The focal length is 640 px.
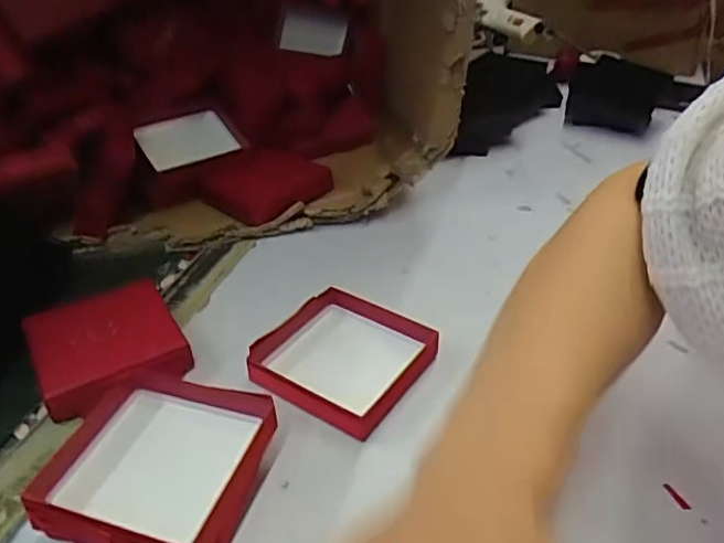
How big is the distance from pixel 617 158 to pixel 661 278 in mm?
455

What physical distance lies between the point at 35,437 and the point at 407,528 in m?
0.272

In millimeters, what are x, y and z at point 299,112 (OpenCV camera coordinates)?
(-62, -157, 633)

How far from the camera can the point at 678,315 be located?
279 millimetres

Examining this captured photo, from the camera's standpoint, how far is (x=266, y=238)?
0.555 meters

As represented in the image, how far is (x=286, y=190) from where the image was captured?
1.892 ft

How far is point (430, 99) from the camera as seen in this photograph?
53.3cm

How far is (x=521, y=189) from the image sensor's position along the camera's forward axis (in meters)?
0.626

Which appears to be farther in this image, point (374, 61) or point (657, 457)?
point (374, 61)

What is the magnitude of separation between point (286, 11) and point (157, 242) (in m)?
0.371

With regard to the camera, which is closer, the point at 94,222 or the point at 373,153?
the point at 94,222

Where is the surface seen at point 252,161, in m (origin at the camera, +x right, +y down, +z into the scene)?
(-0.099, -0.099, 0.580)

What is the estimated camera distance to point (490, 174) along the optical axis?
0.644 metres

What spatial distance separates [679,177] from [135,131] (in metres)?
0.489

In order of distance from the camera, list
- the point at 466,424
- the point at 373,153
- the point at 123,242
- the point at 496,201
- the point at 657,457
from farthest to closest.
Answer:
the point at 373,153, the point at 496,201, the point at 123,242, the point at 657,457, the point at 466,424

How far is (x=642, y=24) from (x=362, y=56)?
0.361 metres

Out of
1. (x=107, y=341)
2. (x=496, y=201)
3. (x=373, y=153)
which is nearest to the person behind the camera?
(x=107, y=341)

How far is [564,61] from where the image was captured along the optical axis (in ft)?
2.833

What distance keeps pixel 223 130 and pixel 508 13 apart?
454mm

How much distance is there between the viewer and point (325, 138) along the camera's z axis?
2.157 ft

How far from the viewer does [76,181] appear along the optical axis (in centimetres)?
53.5

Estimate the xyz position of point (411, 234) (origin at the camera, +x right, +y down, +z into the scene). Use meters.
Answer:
(0.043, -0.032, 0.561)

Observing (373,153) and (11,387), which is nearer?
(11,387)
